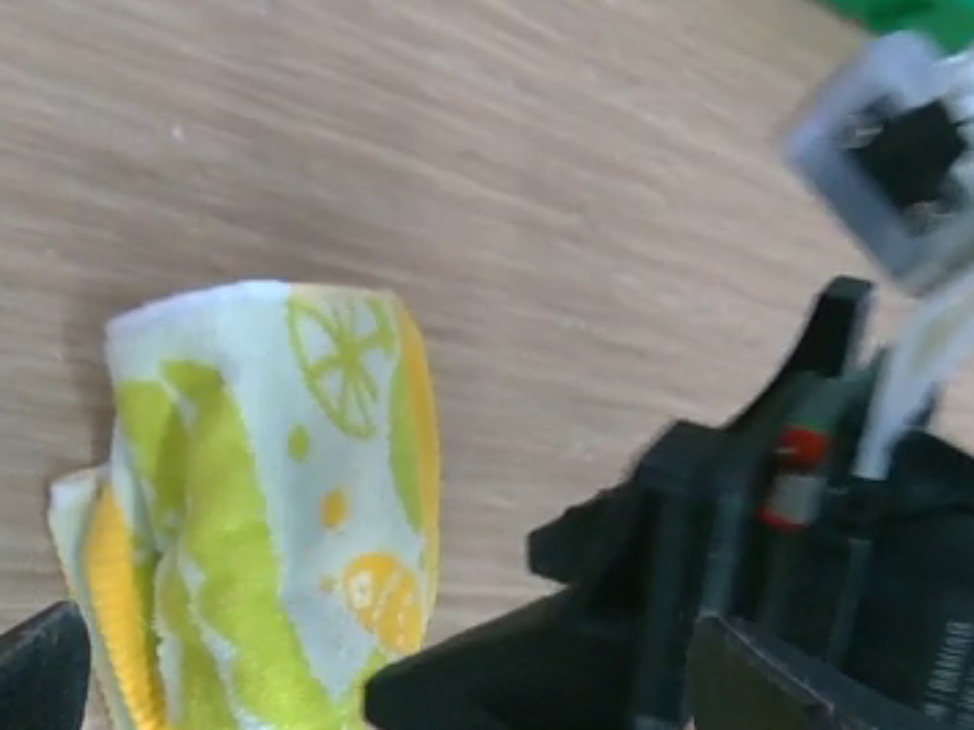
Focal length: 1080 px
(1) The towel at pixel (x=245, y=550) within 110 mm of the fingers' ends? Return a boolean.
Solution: false
